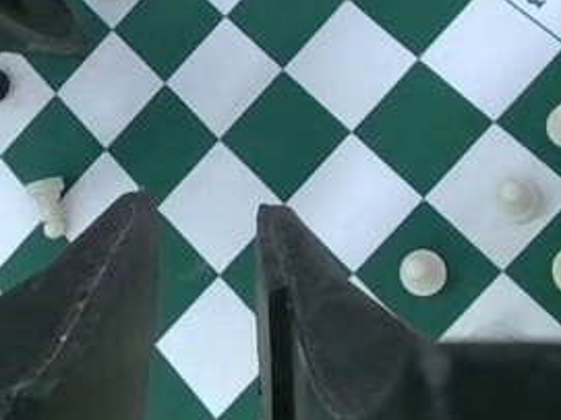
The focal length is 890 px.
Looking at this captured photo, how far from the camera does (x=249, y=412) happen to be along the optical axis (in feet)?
1.090

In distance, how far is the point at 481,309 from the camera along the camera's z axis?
1.025 feet

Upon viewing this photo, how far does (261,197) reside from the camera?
34.3cm

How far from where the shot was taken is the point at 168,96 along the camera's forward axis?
36.2cm

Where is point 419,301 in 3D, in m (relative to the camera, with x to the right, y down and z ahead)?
(0.048, 0.031, 0.319)

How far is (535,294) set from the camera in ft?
1.009

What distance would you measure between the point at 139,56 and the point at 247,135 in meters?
0.062

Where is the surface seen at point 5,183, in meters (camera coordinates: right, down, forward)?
(-0.119, -0.012, 0.381)

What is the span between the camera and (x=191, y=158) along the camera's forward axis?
13.93 inches

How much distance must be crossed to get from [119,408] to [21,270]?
0.918 feet

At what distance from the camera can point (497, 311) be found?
0.311 metres

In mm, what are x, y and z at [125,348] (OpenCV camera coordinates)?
(-19, 17, 111)

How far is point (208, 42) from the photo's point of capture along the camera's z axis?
0.359 metres

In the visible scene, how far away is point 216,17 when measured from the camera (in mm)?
360
